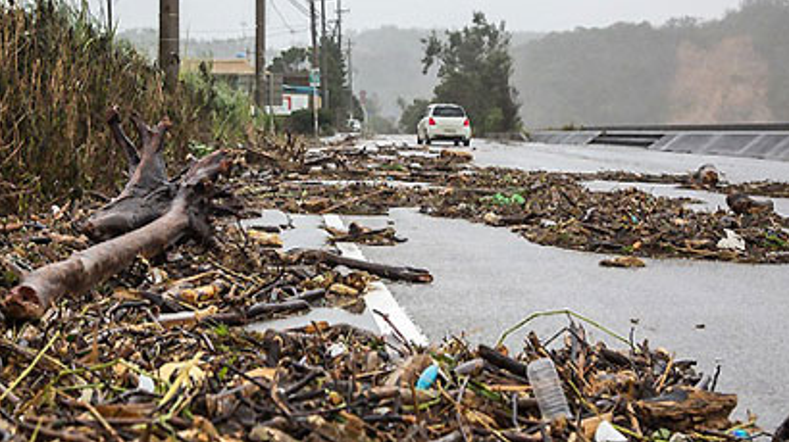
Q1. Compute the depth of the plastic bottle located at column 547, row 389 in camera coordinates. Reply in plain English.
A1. The estimated depth of the plastic bottle located at column 547, row 389 from the camera is 351.6 cm.

